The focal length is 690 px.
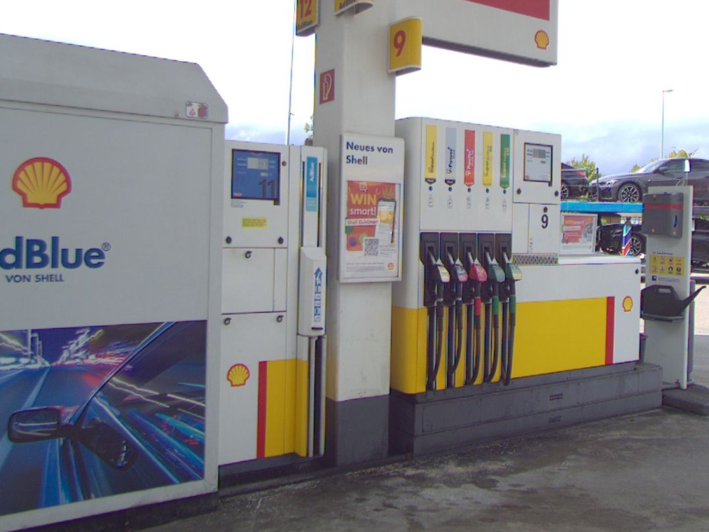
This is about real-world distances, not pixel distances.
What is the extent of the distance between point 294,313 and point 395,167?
3.66ft

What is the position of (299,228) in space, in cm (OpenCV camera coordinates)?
(-32, -21, 403)

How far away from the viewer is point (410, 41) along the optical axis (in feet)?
13.3

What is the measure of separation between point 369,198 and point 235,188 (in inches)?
34.4

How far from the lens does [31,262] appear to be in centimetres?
317

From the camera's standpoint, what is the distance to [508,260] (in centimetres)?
485

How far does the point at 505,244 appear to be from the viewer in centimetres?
487

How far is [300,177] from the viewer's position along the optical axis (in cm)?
404

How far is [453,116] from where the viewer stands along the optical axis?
4469mm

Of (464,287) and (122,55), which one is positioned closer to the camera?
(122,55)

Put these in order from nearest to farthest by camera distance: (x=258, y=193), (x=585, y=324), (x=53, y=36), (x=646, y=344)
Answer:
(x=53, y=36) < (x=258, y=193) < (x=585, y=324) < (x=646, y=344)

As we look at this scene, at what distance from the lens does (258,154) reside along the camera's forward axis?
390 centimetres

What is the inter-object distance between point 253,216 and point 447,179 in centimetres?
138

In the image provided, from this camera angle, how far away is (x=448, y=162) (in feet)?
14.9

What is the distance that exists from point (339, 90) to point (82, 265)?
1790 millimetres

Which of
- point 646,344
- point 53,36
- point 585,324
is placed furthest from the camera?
point 646,344

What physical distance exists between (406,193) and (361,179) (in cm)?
34

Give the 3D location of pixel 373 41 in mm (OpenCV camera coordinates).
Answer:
(119, -1355, 4269)

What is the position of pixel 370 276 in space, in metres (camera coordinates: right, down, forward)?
(0.11, 0.06, 4.33)

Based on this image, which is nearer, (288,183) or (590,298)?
(288,183)

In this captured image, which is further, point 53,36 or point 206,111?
point 206,111

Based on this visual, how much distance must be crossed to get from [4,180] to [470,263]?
2803 mm

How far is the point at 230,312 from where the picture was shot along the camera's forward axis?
3.81m
